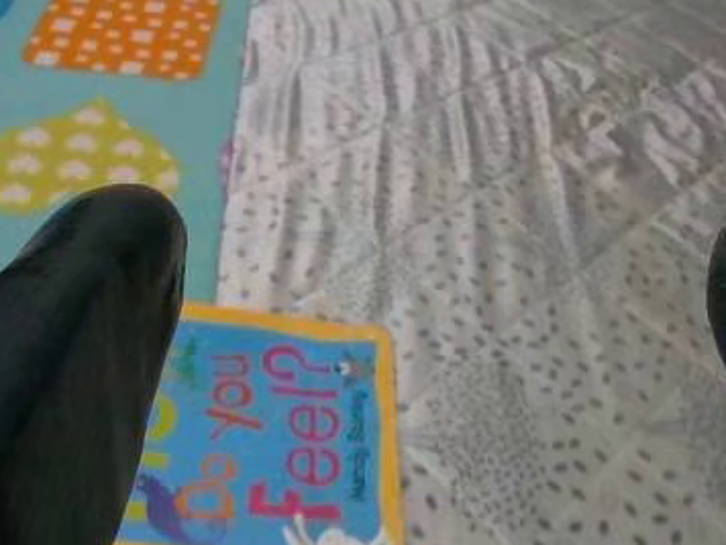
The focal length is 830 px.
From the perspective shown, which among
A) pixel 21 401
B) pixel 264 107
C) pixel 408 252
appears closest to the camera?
pixel 21 401

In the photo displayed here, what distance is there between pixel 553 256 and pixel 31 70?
398 millimetres

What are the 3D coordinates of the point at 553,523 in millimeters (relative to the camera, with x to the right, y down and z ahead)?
(99, 129, 435)

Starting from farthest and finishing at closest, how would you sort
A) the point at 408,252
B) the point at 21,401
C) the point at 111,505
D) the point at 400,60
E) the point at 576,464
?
the point at 400,60 → the point at 408,252 → the point at 576,464 → the point at 111,505 → the point at 21,401

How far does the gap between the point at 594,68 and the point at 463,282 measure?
1.103 feet

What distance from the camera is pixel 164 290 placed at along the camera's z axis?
9.7 cm

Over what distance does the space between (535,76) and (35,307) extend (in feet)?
2.304

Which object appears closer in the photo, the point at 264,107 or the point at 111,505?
the point at 111,505

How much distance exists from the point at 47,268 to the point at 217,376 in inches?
14.68

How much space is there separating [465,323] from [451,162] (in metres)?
0.156

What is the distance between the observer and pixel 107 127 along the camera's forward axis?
572mm

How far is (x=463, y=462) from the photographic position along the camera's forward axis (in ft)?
1.472

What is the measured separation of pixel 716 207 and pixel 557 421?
277mm

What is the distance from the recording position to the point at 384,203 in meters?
0.574

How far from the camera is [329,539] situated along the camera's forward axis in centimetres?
39.3

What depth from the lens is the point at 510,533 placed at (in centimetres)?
42.7

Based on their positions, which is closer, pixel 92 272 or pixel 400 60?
pixel 92 272

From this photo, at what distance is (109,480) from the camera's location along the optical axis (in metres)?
0.083

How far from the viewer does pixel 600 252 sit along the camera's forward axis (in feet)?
1.910

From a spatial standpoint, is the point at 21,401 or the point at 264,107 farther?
the point at 264,107

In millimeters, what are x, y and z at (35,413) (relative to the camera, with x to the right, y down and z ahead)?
(-25, 11, 65)

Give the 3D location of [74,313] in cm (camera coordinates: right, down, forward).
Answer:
(-2.5, 0.3, 7.3)

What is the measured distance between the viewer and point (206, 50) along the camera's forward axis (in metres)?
0.658
